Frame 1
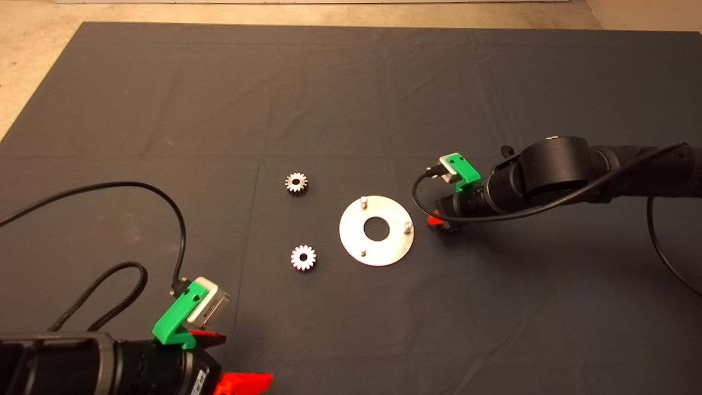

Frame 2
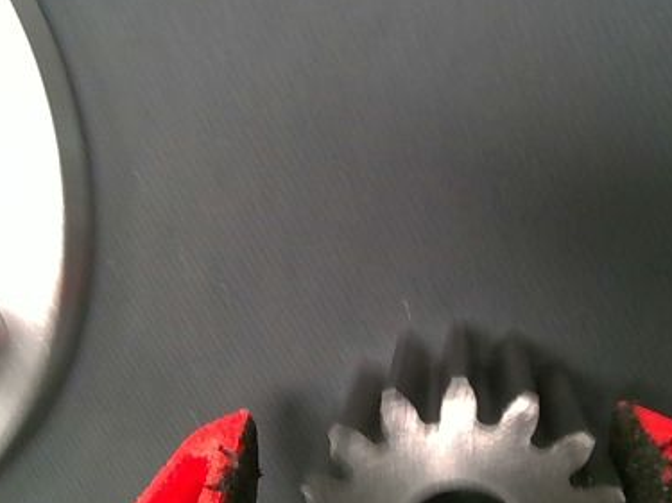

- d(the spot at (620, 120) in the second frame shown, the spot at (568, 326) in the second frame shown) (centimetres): 3.1
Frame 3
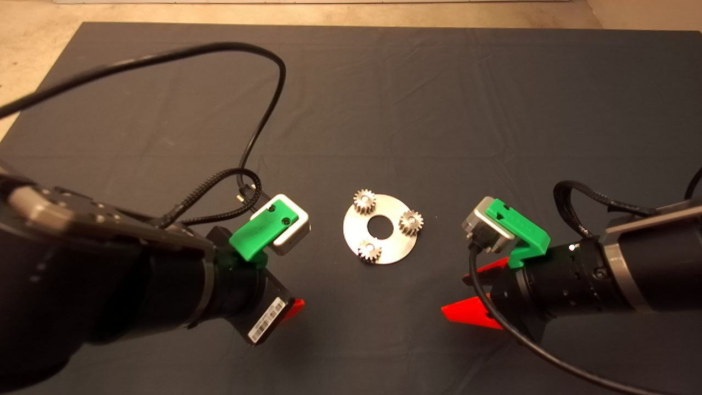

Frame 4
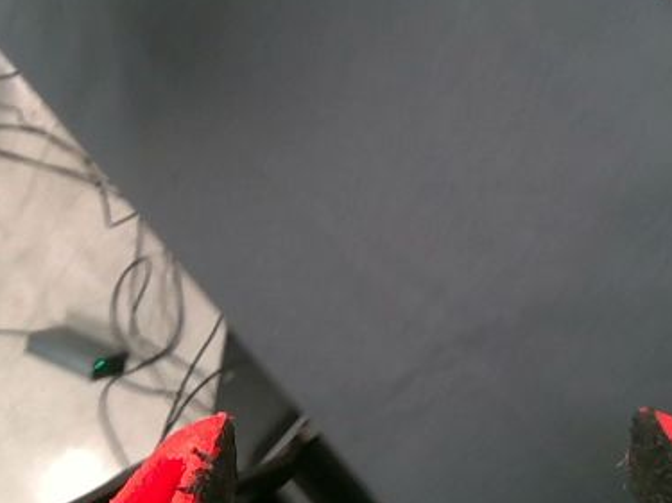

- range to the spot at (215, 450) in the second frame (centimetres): 8.7
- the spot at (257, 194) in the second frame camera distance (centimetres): 10.5
